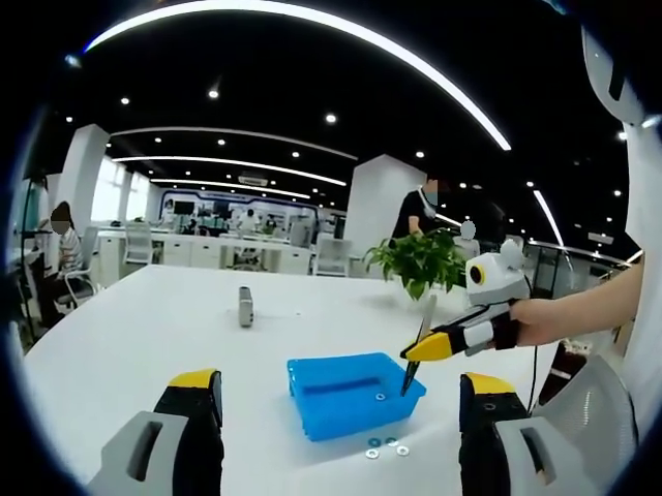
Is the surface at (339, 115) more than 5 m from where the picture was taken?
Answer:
Nope
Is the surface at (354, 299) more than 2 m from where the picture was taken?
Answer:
Nope
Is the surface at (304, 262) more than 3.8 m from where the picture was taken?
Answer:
Nope
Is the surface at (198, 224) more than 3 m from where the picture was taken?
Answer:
Yep
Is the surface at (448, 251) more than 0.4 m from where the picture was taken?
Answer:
Yep
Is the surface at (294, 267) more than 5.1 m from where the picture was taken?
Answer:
Nope
